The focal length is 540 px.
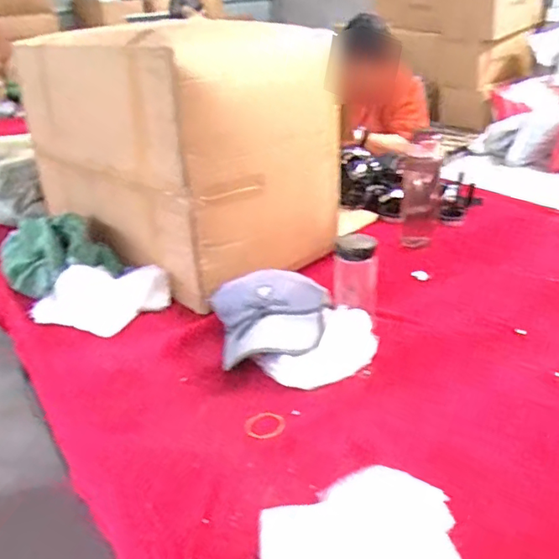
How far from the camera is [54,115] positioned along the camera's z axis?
1115mm

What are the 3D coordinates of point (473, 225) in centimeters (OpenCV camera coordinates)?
(53.9, -15.0, 149.6)

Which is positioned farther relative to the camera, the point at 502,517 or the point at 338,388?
the point at 338,388

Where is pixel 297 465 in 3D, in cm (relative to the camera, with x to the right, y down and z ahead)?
(2.3, 23.6, 68.5)

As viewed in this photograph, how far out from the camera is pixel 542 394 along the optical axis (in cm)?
77.6

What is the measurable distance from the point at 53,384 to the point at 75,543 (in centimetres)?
97.1

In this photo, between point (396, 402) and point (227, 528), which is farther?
point (396, 402)

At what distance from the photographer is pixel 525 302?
1.008 m

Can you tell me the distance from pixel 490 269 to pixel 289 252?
44.4 cm

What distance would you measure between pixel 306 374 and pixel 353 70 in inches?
61.88

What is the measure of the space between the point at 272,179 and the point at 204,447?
486 mm

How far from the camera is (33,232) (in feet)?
3.486

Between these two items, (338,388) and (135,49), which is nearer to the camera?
(338,388)

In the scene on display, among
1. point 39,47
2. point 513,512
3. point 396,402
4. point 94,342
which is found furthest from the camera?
point 39,47

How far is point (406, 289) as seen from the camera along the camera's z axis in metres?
1.063

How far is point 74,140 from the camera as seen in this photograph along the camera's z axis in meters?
1.095

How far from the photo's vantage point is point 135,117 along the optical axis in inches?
37.96

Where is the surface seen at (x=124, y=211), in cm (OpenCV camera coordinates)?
(-32.6, -14.4, 113.6)

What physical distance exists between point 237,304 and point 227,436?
0.870 ft

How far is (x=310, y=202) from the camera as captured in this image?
1.095 m

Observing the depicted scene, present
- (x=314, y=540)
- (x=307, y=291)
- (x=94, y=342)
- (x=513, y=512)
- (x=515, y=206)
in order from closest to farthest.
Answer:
(x=314, y=540) < (x=513, y=512) < (x=307, y=291) < (x=94, y=342) < (x=515, y=206)

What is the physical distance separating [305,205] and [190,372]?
419mm

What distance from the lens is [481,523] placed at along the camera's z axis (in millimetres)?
592
